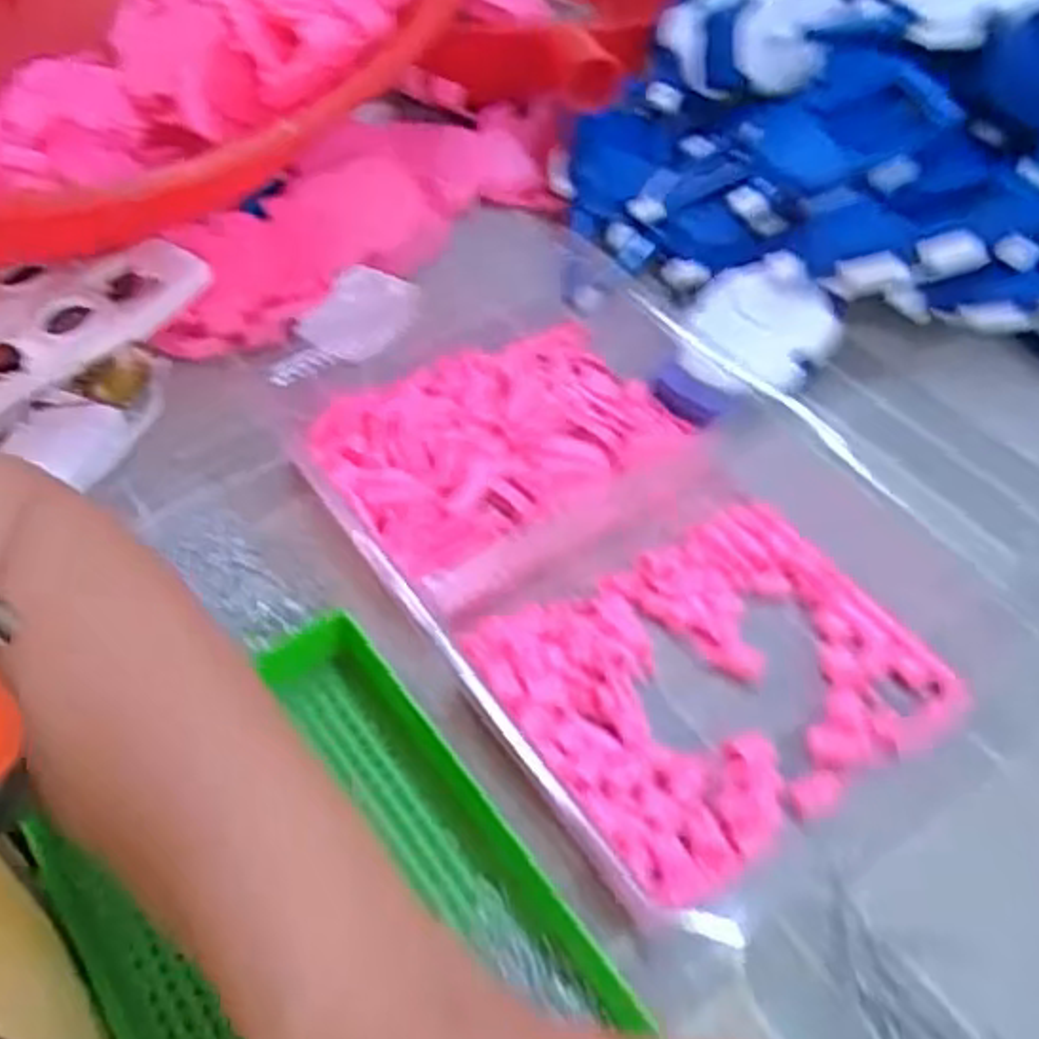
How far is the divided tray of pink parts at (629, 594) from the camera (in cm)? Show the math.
Edges: (331, 403), (732, 941)
Real size ≈ 30.8 cm
Size in the image = √((732 - 331)² + (941 - 403)²) = 671 px
Focal length ≈ 1050 px
Depth = focal length · real size / size in the image = 1050 · 30.8 / 671 = 48.2 cm
